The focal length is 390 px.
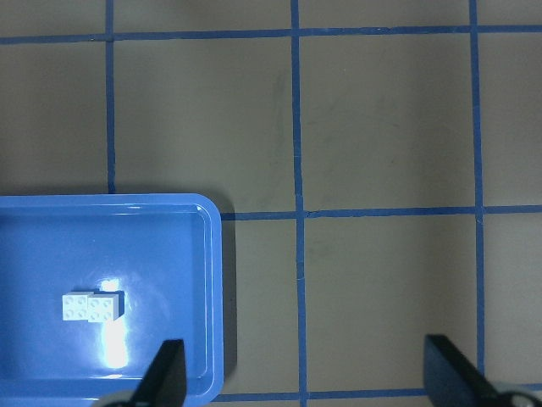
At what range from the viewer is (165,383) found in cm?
12.1

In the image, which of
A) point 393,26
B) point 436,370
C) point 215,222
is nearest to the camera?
point 436,370

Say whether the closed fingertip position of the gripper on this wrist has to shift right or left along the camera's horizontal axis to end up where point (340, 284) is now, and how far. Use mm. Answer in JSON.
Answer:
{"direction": "right", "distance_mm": 77}

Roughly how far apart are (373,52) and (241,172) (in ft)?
0.764

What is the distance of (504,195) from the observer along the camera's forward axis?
52.2 cm

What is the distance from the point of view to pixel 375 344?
1.712 feet

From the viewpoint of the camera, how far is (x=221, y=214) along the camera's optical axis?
0.516 metres

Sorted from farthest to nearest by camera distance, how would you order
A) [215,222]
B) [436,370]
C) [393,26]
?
[393,26] → [215,222] → [436,370]

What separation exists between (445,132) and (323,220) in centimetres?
19.8

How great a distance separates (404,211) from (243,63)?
28.7 cm

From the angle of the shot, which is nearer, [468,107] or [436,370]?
[436,370]

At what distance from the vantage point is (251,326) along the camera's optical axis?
518mm

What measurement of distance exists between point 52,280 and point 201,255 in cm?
19.6

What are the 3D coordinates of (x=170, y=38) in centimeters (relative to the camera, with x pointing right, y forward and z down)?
(-13.3, 51.3, -21.5)

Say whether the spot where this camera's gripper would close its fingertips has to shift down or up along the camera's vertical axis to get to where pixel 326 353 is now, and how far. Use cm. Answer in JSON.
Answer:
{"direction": "down", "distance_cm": 14.0}

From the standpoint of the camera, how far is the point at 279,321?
51.9cm

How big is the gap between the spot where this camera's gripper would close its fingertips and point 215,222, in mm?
337

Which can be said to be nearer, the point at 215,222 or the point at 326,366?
the point at 215,222

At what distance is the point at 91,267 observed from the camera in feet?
1.684

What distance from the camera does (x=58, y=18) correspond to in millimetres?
510

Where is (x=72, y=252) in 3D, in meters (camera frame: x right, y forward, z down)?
(-0.261, 0.513, 0.063)

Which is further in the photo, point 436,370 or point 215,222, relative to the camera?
point 215,222

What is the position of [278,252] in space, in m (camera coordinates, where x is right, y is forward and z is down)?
(0.007, 0.518, 0.064)

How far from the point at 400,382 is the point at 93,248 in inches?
17.41

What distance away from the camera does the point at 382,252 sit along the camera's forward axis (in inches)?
20.49

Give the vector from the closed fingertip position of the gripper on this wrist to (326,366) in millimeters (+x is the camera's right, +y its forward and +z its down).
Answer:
(59, 361, 158)

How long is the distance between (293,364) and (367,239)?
0.191 meters
